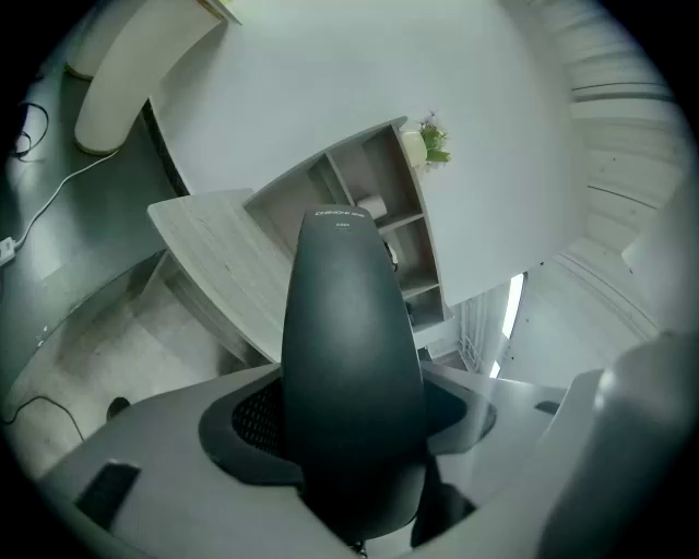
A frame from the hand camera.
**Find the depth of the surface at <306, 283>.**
about 9.7 cm

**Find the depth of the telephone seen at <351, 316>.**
about 8.8 cm

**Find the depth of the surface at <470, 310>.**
about 367.2 cm

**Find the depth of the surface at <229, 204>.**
about 43.1 cm

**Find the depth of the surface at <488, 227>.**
about 68.4 cm

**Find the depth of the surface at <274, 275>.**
about 55.1 cm

